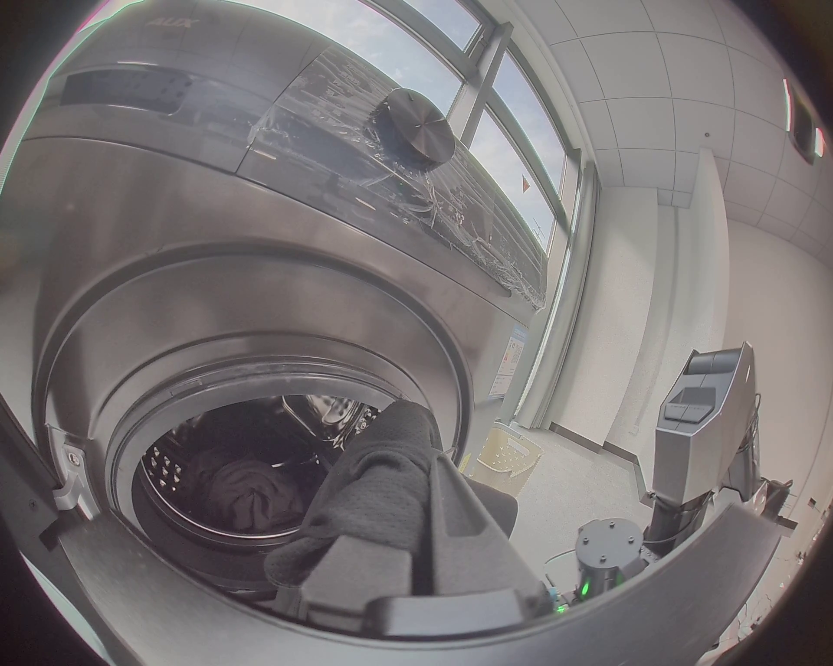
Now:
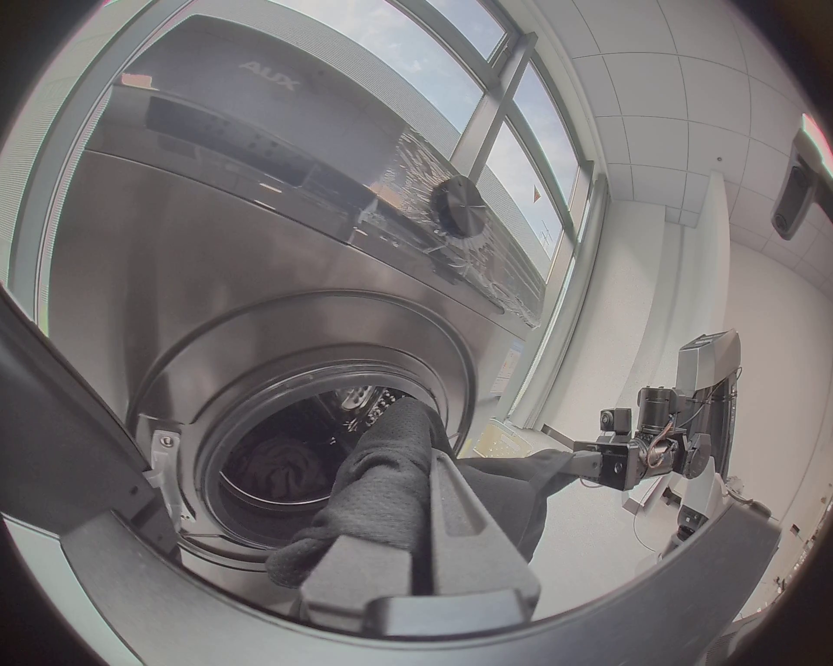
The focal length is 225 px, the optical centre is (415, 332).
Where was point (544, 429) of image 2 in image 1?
[552, 428]
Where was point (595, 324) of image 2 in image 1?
[596, 314]
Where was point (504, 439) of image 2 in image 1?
[511, 444]
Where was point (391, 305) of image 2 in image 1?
[314, 266]
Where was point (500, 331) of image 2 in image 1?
[494, 311]
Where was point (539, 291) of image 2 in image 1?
[541, 264]
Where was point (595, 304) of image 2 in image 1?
[594, 294]
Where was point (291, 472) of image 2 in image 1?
[256, 500]
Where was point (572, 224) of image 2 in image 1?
[563, 213]
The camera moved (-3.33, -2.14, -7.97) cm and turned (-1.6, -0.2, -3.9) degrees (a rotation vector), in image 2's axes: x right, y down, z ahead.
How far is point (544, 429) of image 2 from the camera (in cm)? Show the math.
Same point in image 1: (552, 428)
Lens distortion: too large to triangulate
Estimated depth ≈ 212.3 cm
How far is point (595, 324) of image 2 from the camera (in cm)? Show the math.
Same point in image 1: (596, 314)
Lens distortion: too large to triangulate
Estimated depth ≈ 185.1 cm
